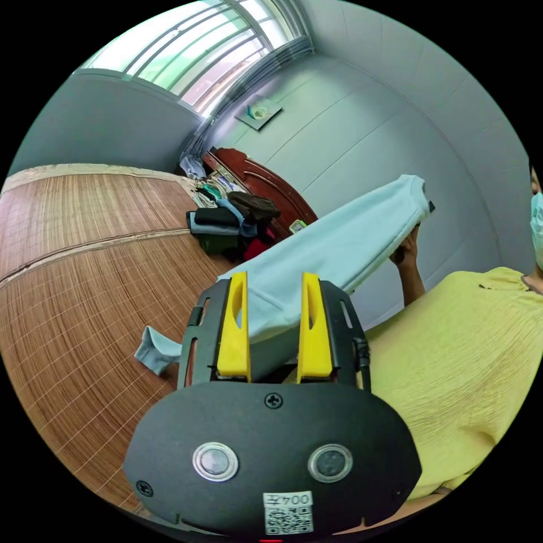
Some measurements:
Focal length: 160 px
Out of the surface at <371, 171> and the surface at <154, 309>, the one further from the camera is the surface at <371, 171>.
The surface at <179, 191> appears at a camera distance of 4.1 ft.
Of the two, the surface at <247, 169> and the surface at <186, 177>, the farther is the surface at <247, 169>.
The picture puts the surface at <356, 152> at a depth of 4.7 ft.
The depth of the surface at <314, 173> is 5.7 ft.
The distance of the surface at <154, 309> from the surface at <179, 191> is about 4.2 ft.
